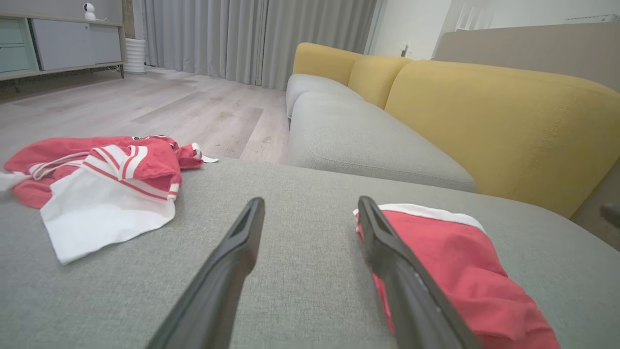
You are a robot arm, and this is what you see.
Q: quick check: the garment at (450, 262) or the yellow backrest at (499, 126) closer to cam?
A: The garment
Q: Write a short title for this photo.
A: Clothes on a living room sofa
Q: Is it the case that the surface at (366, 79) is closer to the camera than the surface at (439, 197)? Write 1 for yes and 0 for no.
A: 0
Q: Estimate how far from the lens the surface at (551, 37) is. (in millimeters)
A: Approximately 882 mm
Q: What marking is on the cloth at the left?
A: It has stripes in red and white.
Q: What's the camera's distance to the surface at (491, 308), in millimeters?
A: Approximately 180 mm
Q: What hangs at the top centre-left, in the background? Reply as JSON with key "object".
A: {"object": "curtain"}
